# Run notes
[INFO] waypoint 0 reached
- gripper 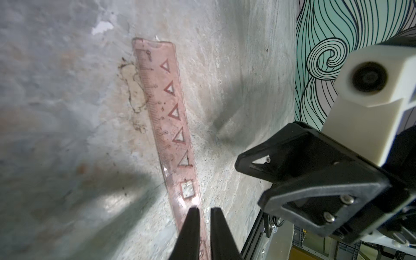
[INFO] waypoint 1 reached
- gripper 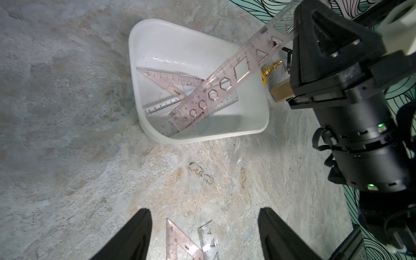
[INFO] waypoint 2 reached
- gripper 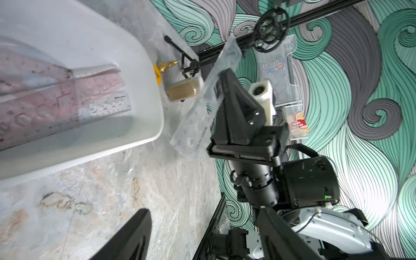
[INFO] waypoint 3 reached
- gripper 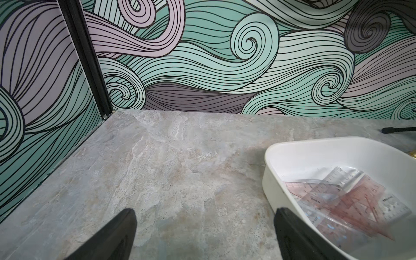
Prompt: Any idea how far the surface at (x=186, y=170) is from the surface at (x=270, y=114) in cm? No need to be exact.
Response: The distance is about 37 cm.

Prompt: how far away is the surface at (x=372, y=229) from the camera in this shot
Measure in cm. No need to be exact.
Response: About 20 cm from the camera.

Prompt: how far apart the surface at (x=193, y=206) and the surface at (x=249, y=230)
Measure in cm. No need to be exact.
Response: Best guess: 8 cm.

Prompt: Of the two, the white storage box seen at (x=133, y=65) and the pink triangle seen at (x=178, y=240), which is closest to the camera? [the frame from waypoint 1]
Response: Pretty sure it's the white storage box.

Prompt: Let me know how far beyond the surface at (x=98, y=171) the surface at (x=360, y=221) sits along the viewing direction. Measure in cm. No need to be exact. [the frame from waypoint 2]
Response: The surface at (x=360, y=221) is farther by 9 cm.

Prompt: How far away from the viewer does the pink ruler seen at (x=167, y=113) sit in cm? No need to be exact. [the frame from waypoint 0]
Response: 11 cm from the camera.

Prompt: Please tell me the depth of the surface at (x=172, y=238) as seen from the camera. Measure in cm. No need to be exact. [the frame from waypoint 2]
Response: Around 35 cm.

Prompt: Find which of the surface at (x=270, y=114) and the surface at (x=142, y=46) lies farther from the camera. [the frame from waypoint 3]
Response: The surface at (x=270, y=114) is further away.

